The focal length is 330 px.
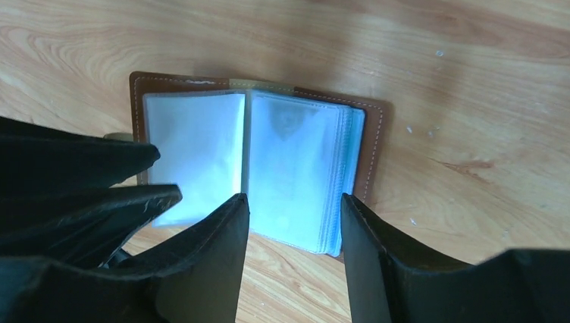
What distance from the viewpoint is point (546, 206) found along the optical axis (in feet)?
0.503

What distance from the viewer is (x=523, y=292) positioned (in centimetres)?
3.3

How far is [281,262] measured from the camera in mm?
239

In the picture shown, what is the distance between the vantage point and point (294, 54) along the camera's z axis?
0.190 meters

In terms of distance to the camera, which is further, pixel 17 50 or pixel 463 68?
pixel 17 50

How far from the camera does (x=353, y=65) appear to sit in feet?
0.580

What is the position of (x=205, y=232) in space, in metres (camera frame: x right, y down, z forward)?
(-0.024, 0.021, 0.099)

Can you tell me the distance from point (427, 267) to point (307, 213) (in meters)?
0.135

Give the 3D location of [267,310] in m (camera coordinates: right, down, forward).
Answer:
(-0.014, 0.120, 0.259)

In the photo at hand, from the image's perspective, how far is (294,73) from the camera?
7.62 inches

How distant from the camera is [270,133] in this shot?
7.76 inches

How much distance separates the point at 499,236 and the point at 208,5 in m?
0.217

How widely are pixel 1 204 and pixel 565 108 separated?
22.5 centimetres

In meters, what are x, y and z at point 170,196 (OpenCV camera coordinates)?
(-0.058, 0.018, 0.167)

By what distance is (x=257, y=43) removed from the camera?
19.9 cm

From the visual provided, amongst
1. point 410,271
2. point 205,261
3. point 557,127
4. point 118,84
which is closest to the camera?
point 410,271

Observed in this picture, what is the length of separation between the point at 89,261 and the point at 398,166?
0.163m

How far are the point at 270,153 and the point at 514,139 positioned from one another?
5.09 inches

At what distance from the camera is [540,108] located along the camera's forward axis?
0.144 m

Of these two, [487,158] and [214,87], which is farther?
[214,87]

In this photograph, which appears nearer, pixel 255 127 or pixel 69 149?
pixel 69 149

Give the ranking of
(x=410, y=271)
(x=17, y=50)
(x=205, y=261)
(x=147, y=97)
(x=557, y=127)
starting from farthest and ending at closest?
(x=17, y=50)
(x=147, y=97)
(x=557, y=127)
(x=205, y=261)
(x=410, y=271)
